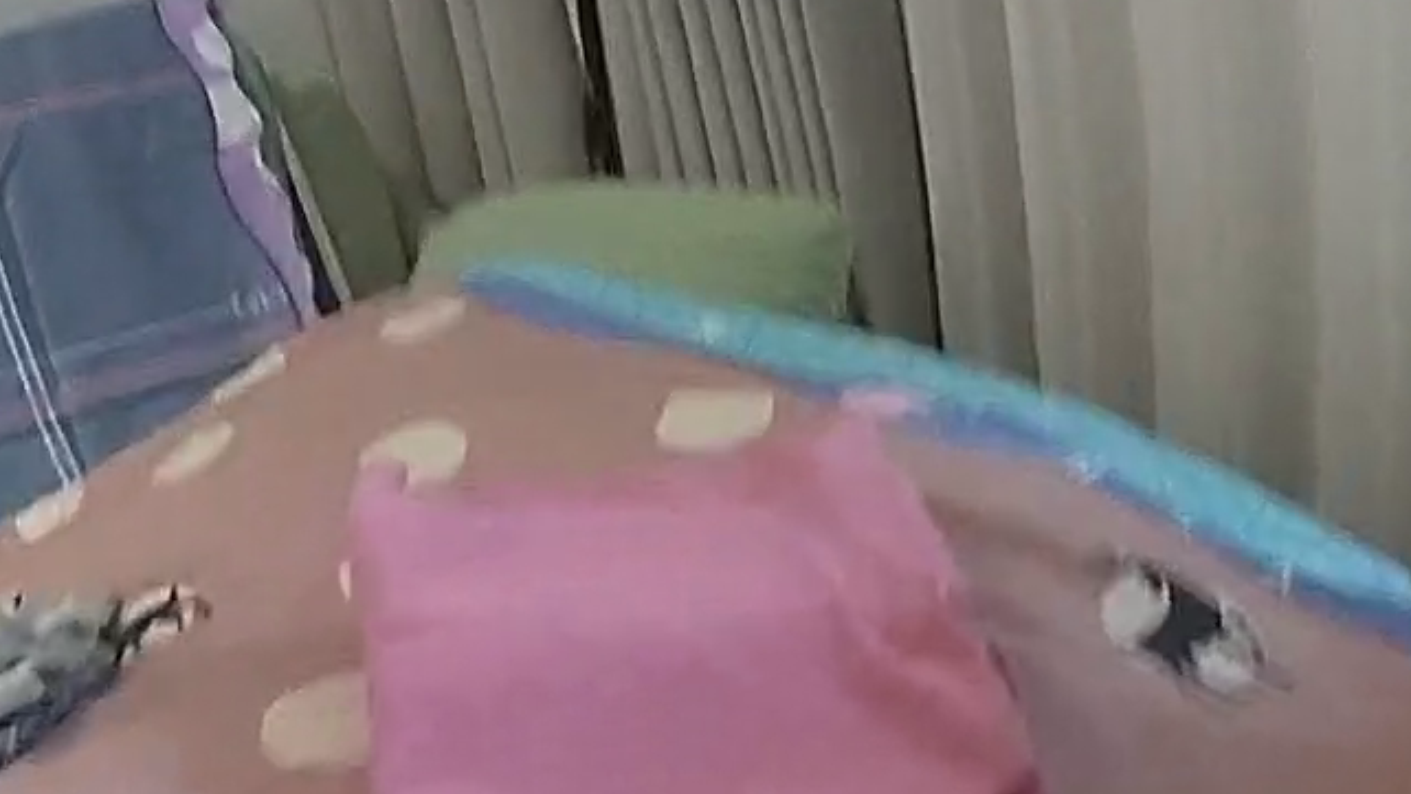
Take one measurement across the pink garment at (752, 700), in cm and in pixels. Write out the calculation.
Real span ≈ 19.2 cm
Edge pixels: (371, 744), (998, 672)
Span in pixels = √((998 - 371)² + (744 - 672)²) = 631 px
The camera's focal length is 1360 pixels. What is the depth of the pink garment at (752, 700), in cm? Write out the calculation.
Depth = focal length × real span / span in pixels = 1360 × 19.2 / 631 = 41.4 cm
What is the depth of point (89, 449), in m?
1.229
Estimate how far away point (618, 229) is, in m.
1.085
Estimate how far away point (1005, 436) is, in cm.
67.7
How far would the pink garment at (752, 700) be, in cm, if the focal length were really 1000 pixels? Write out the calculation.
Depth = focal length × real span / span in pixels = 1000 × 19.2 / 631 = 30.4 cm
